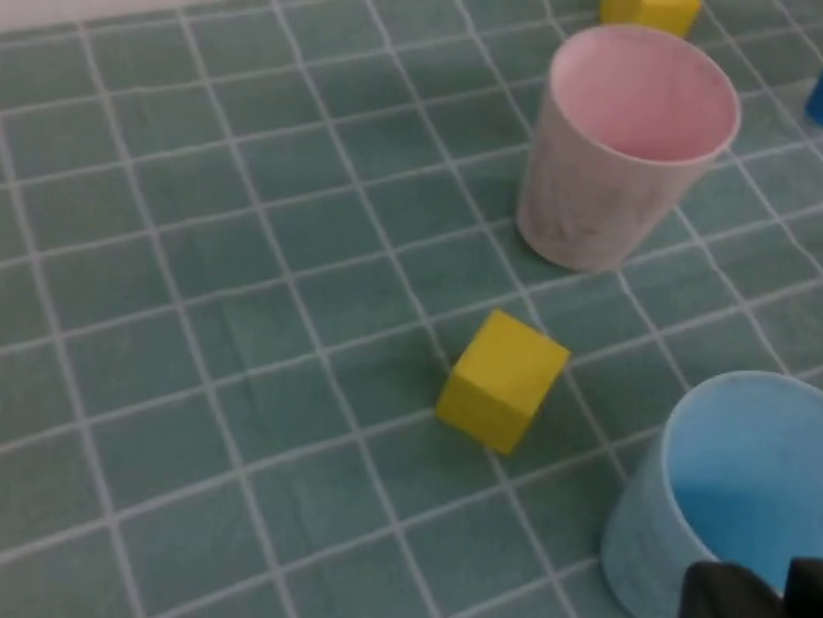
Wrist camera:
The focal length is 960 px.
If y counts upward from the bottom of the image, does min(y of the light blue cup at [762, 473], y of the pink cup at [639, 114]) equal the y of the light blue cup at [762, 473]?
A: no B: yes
B
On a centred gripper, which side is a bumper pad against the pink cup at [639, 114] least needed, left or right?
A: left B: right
A
